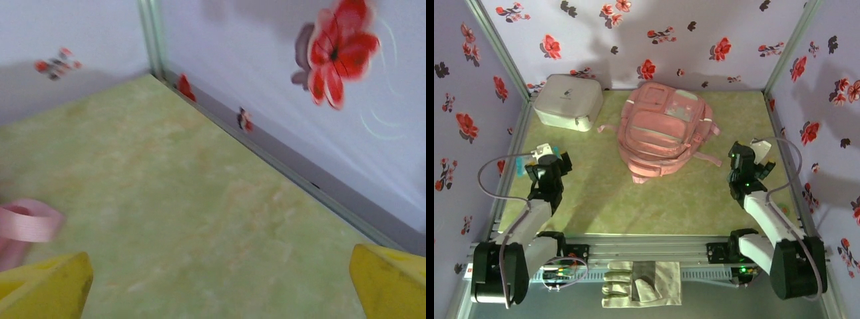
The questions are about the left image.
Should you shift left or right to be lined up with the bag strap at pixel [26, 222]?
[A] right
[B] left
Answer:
B
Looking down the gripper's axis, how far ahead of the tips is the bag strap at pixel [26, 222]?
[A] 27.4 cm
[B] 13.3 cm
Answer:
B
